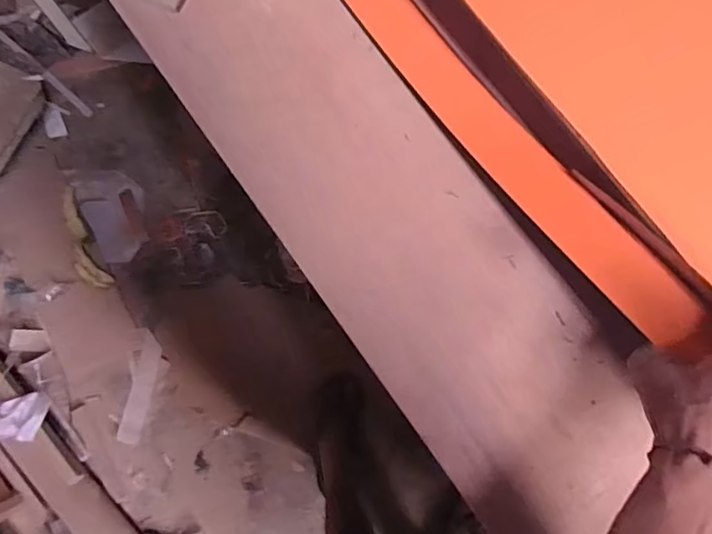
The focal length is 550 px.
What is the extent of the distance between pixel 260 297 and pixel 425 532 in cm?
66.7

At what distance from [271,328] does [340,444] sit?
1.061 ft

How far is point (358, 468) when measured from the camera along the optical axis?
128.3 cm

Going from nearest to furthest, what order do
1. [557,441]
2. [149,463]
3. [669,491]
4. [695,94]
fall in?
[669,491] < [557,441] < [695,94] < [149,463]

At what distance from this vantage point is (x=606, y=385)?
494 mm

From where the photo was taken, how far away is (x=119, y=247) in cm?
134.0

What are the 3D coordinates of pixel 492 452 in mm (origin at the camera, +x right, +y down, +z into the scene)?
(120, 163, 485)

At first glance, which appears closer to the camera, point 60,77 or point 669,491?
point 669,491

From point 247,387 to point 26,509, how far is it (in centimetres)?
54.1

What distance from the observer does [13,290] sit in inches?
50.63

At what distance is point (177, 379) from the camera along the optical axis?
4.294ft

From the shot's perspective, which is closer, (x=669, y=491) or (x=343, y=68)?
(x=669, y=491)

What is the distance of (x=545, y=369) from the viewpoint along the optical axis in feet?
1.618

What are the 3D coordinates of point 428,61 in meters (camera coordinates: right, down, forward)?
(0.071, -0.202, 0.530)

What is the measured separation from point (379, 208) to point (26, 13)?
4.486 feet

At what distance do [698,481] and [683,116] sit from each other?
1.446 ft

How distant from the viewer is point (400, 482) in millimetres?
1280

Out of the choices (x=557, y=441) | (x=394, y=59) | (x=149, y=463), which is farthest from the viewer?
(x=149, y=463)

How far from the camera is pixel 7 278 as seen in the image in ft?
4.247

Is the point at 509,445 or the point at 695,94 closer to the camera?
the point at 509,445

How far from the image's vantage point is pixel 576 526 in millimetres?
470

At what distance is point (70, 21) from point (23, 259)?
2.050 feet

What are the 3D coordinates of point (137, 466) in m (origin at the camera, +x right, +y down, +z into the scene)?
(-0.504, 0.460, 1.270)
